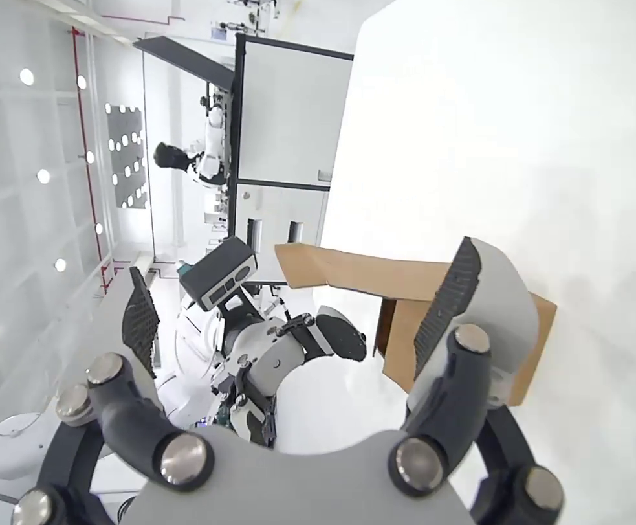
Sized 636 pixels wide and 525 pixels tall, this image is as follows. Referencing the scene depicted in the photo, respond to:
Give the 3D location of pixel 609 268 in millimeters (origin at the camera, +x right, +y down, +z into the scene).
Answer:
(167, 4, 173)

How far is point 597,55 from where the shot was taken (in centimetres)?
17.4

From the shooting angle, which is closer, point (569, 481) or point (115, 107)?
point (569, 481)

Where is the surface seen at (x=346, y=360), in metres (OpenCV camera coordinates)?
(0.044, 0.173, 0.548)

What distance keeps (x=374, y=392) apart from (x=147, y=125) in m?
7.09

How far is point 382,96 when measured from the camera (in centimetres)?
45.2

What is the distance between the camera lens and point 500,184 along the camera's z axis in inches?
9.89

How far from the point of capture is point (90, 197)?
6.09 m

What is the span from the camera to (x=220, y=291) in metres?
0.27

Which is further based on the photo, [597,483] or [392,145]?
[392,145]

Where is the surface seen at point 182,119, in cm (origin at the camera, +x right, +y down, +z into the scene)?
(-274.3, -282.6, 592.9)

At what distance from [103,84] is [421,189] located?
7.62m

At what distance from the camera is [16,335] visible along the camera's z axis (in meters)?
4.49

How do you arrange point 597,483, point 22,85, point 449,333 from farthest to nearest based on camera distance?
point 22,85, point 597,483, point 449,333

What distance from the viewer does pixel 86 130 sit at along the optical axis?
5.74 meters

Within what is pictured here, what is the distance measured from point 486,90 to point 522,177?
0.307 feet

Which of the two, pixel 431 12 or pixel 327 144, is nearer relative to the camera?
pixel 431 12

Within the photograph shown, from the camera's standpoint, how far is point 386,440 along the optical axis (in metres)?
0.06

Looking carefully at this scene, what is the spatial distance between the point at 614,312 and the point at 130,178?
24.638 feet

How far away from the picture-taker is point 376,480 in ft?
0.19

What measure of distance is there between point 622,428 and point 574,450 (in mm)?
36

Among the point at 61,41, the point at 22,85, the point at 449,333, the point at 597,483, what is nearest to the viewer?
the point at 449,333

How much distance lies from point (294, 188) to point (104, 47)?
7.16 metres
